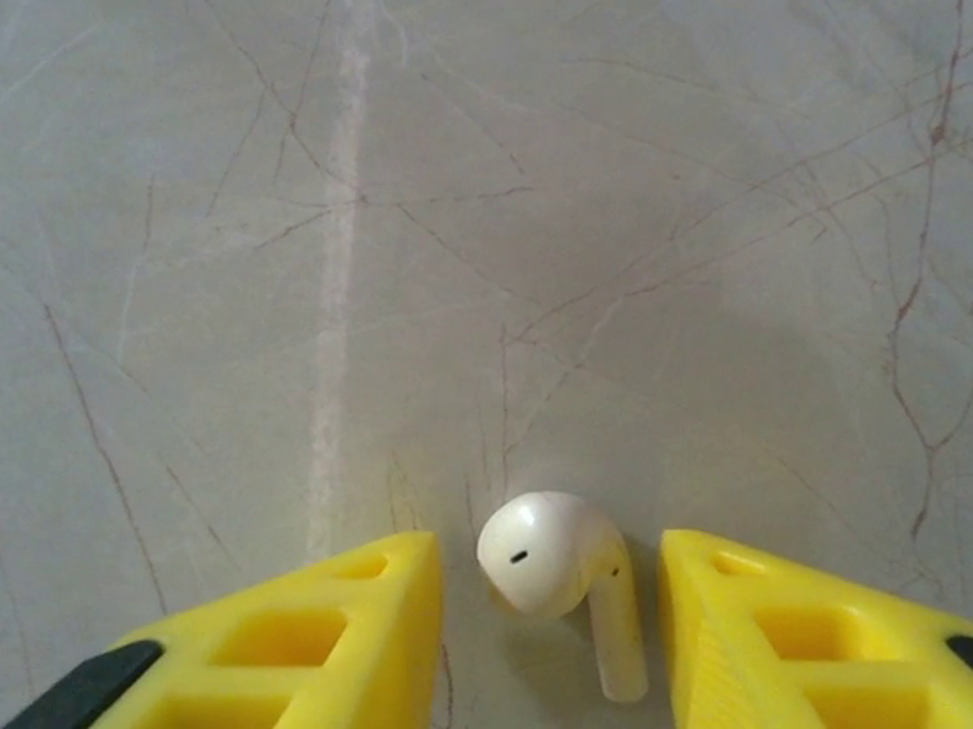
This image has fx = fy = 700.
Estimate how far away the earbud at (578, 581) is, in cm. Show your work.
True size: about 2.6 cm
Edge pixels: (501, 508), (641, 640)
Apparent size = sqrt((641 - 501)^2 + (640 - 508)^2) = 192 px
Distance from the camera = focal length * true size / apparent size = 700 * 2.6 / 192 = 9.5 cm
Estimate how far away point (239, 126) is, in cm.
9.6
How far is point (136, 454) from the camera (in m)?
0.101
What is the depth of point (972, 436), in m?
0.089
